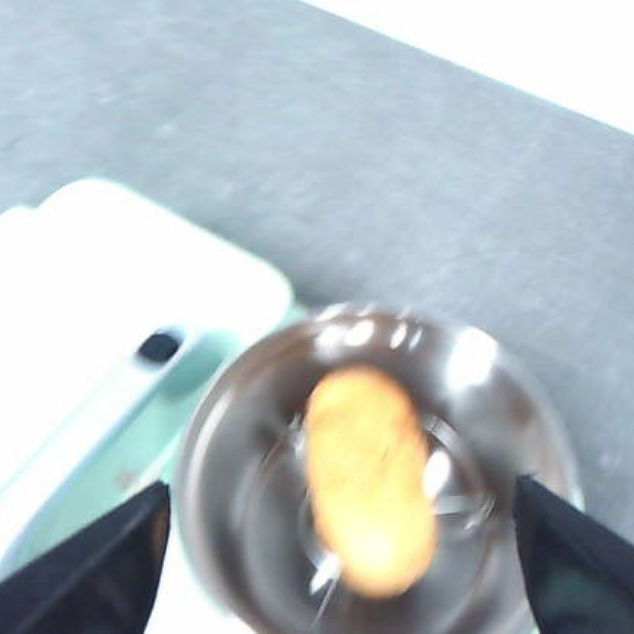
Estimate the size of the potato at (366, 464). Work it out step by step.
True span ≈ 9.3 cm
Opposite edges: (355, 368), (383, 596)
Apparent span = √((383 − 355)² + (596 − 368)²) = 230 px
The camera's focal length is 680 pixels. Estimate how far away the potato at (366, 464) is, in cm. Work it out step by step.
Distance from the camera = focal length × true span ÷ apparent span = 680 × 9.3 ÷ 230 = 27.5 cm
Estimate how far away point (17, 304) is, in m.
0.358
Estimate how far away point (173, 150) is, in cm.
53.2
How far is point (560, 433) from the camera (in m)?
0.268
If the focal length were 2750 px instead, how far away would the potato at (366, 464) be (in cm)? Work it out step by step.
Distance from the camera = focal length × true span ÷ apparent span = 2750 × 9.3 ÷ 230 = 111.2 cm
